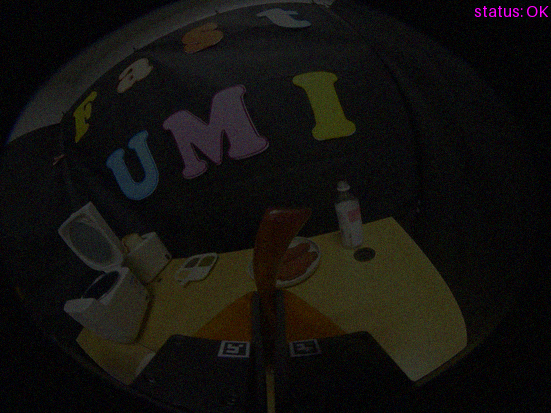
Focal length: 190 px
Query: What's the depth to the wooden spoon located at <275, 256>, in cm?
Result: About 10.6 cm.
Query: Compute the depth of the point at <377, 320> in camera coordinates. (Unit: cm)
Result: About 21.8 cm.
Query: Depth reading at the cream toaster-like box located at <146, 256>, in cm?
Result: About 57.3 cm.
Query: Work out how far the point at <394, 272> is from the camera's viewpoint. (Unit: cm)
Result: About 30.3 cm.
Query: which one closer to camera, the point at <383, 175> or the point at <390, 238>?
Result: The point at <390, 238>.
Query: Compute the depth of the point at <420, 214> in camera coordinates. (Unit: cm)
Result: About 60.5 cm.
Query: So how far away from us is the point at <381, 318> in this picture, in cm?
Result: About 21.7 cm.
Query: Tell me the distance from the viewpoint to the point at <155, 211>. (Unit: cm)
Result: About 71.7 cm.
